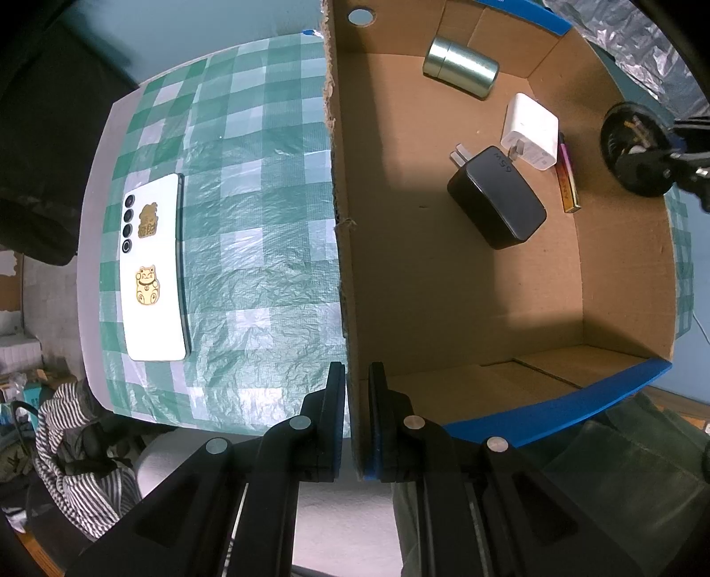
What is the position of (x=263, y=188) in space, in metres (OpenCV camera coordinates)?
(-0.067, -0.082, 0.185)

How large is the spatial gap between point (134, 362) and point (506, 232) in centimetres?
32.0

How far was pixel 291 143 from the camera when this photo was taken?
7.29 inches

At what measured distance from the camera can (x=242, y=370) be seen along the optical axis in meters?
0.187

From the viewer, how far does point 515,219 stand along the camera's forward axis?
149 millimetres

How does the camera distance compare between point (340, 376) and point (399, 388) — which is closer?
point (340, 376)

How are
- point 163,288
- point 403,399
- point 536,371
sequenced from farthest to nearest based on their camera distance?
point 163,288, point 536,371, point 403,399

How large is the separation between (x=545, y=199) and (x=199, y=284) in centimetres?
30.0

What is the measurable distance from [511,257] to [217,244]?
0.228 metres

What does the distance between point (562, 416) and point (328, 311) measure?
0.512 feet

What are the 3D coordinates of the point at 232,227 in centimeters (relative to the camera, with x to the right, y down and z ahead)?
(-9.1, -5.3, 18.6)

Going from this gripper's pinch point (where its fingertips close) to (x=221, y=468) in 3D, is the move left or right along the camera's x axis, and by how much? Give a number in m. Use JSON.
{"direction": "left", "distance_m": 0.035}

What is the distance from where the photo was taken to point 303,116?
7.27 inches

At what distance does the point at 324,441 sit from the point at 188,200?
0.684 ft

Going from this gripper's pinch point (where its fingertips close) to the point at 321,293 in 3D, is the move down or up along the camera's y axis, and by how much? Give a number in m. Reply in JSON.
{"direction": "up", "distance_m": 0.038}

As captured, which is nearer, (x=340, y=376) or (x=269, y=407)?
(x=340, y=376)

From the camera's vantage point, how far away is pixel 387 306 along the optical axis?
186 mm

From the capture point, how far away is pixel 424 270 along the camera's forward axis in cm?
18.6

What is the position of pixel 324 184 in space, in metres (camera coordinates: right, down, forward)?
(-0.021, -0.084, 0.187)

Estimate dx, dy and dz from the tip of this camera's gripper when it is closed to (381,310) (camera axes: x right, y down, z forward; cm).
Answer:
(2.0, -2.7, 5.5)

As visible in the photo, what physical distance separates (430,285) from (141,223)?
0.805ft

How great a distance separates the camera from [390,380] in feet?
0.572

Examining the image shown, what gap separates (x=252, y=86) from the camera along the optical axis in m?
0.183

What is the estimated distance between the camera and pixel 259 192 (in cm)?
18.5

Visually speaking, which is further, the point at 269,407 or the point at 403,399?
the point at 269,407

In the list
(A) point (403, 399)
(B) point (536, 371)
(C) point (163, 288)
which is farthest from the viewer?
(C) point (163, 288)

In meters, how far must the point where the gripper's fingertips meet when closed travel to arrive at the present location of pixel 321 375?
0.065
